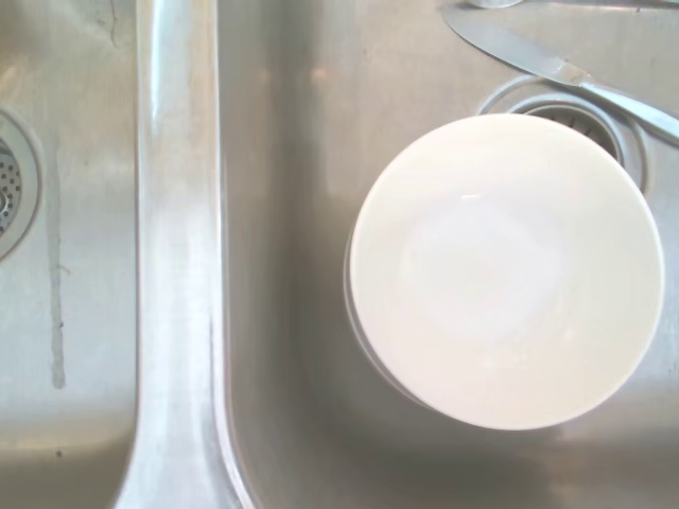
For this image, determine the depth of the knife seen at (552, 64). Write numbers in words.
four hundred seventeen millimetres
distance from camera to the divider seen at (175, 266)? Write numbers in words.
two hundred fifteen millimetres
distance from camera to pixel (520, 47)? Write numbers in words.
four hundred eighteen millimetres
For this image, determine the depth of the white bowl seen at (504, 270). Write numbers in words.
three hundred forty-four millimetres
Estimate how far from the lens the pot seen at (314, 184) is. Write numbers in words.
not in the image
